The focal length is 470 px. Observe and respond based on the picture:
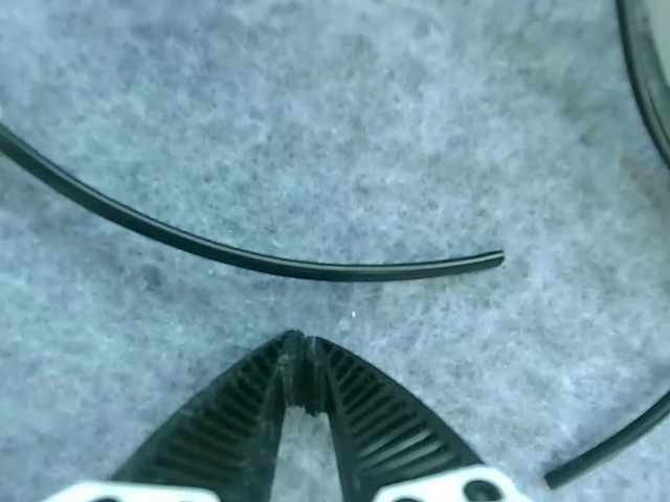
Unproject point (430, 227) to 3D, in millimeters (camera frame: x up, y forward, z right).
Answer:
(7, 136, 25)

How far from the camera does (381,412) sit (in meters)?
0.09

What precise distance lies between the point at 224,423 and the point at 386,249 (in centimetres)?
6.5

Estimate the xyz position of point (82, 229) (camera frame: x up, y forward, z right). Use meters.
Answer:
(0.006, 0.129, -0.072)

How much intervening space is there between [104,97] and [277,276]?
0.07 m

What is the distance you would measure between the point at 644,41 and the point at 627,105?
0.66 inches

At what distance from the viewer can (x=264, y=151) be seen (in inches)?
5.08

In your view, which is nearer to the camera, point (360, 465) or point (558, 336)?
point (360, 465)

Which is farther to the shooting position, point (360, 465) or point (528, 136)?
point (528, 136)

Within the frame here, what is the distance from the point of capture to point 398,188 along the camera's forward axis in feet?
0.44

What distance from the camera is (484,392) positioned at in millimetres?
135

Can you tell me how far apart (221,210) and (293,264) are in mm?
24

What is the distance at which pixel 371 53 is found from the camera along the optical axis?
128 mm

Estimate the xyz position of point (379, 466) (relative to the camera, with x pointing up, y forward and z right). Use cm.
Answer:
(-3.7, 8.2, 0.6)

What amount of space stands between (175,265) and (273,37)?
0.07m

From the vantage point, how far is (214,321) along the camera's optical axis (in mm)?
131

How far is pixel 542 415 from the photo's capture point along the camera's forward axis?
0.441 feet

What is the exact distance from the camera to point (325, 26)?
126 millimetres

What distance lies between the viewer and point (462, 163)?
13.4 cm
